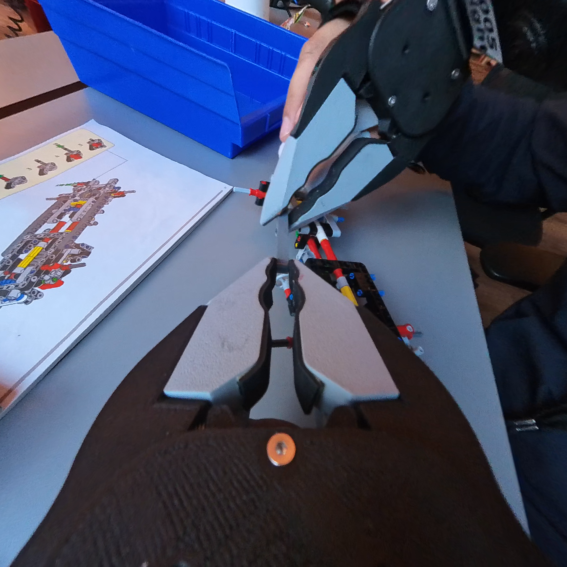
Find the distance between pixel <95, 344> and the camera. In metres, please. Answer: 0.167 metres
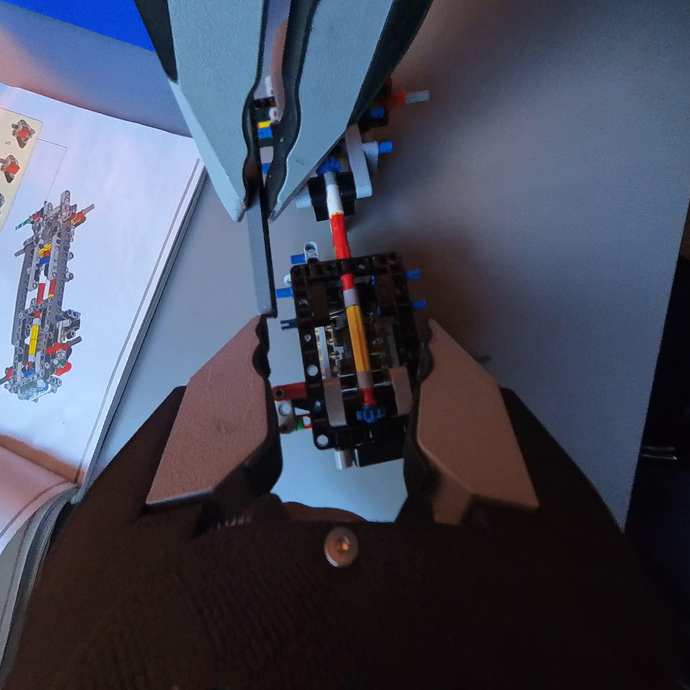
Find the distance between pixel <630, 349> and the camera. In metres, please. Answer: 0.170 metres
